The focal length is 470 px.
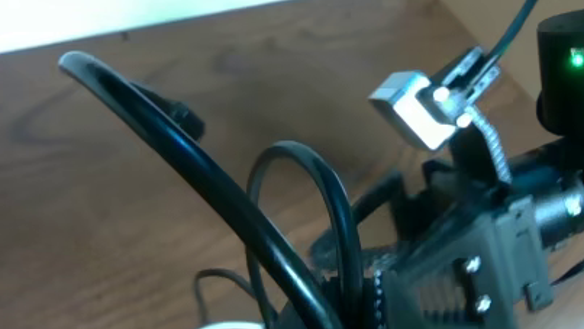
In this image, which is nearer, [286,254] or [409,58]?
[286,254]

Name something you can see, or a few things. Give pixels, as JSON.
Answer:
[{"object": "thick black arm lead", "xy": [239, 213]}]

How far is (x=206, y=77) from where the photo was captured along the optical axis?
62.0 cm

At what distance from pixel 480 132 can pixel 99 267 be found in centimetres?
37.5

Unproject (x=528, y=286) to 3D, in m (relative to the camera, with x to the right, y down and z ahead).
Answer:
(0.112, 0.058, 0.214)

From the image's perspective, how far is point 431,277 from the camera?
206 millimetres

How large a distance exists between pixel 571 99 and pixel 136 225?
41.0cm

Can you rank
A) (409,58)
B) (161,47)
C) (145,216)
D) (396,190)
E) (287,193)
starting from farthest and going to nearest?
(409,58)
(161,47)
(287,193)
(145,216)
(396,190)

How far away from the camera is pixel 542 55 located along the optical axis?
0.234 m

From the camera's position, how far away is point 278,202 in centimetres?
56.2

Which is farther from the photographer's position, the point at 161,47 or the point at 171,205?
the point at 161,47

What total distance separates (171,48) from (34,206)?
257 mm

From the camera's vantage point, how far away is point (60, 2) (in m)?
0.524

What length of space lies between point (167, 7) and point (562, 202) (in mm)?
541

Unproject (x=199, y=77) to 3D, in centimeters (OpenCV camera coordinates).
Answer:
(-11.6, -11.2, 61.5)

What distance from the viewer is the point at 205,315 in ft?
1.546

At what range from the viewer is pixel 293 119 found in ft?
2.082

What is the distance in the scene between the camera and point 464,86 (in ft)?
0.731
